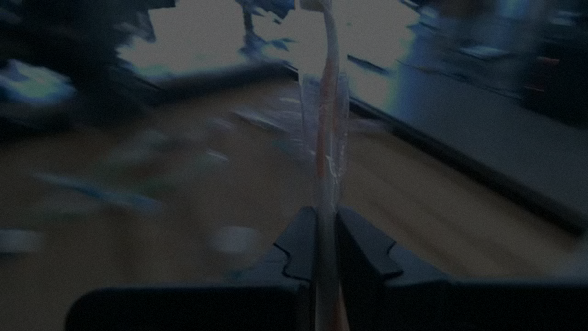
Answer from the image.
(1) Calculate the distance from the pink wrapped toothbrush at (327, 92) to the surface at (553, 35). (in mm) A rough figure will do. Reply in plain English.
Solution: It comes to 3441 mm.
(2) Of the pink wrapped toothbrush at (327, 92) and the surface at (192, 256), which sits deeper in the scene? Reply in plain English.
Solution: I think the surface at (192, 256).
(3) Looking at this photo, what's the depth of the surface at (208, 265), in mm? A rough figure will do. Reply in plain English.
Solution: It's about 292 mm away.
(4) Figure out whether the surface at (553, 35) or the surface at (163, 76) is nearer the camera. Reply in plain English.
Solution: Pretty sure it's the surface at (163, 76).
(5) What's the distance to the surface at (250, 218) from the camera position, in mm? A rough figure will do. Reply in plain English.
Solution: I'd say 342 mm.
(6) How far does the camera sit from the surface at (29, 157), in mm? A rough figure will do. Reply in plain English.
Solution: Approximately 443 mm.
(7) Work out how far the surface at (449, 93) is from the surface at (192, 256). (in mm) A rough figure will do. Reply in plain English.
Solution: ~2794 mm
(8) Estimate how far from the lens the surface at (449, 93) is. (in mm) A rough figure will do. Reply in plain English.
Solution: Maybe 2590 mm.
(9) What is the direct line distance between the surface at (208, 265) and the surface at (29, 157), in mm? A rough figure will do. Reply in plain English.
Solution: Roughly 369 mm in a straight line.
